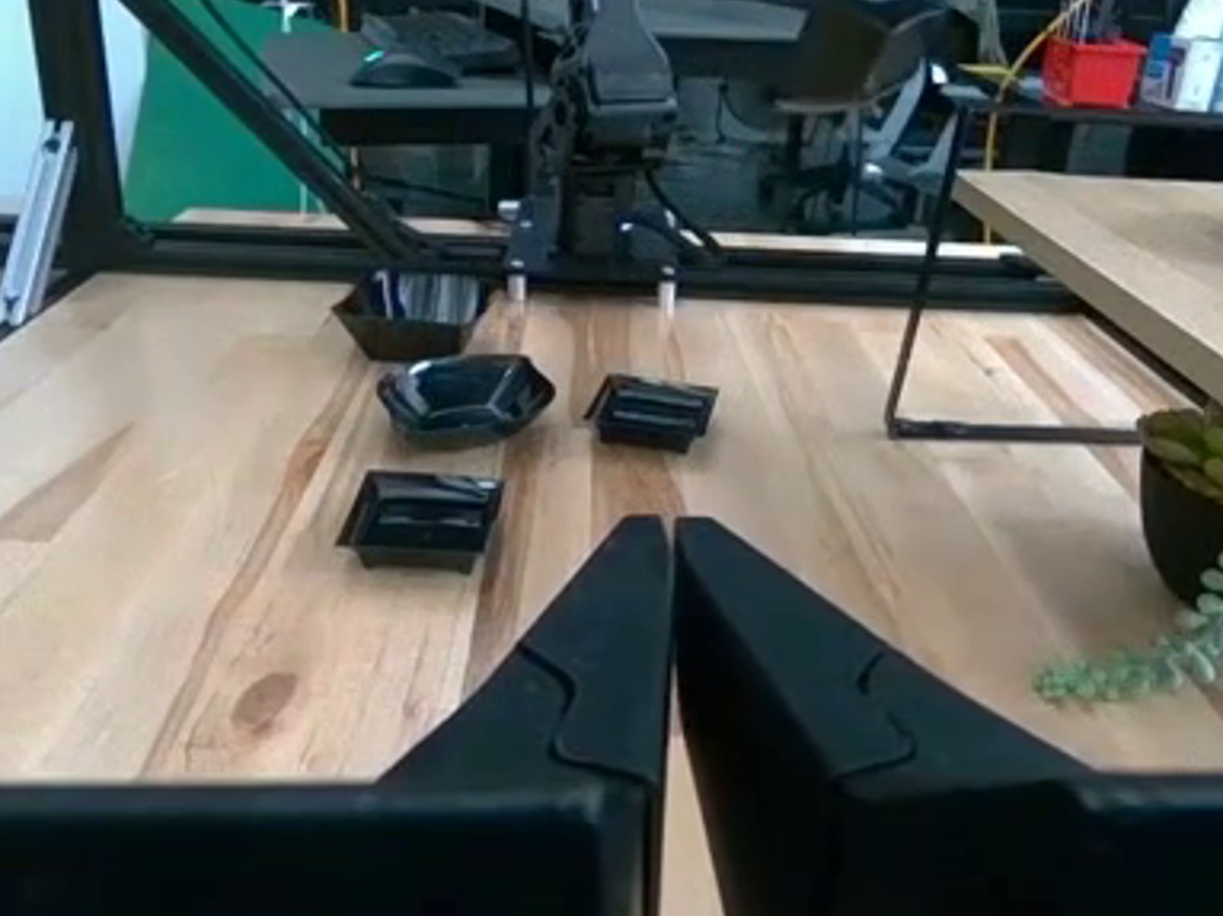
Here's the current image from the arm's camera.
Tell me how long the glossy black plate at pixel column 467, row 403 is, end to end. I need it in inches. I'd say 3.4 inches.
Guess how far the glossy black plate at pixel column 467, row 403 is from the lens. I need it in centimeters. Estimated at 51.1 centimeters.
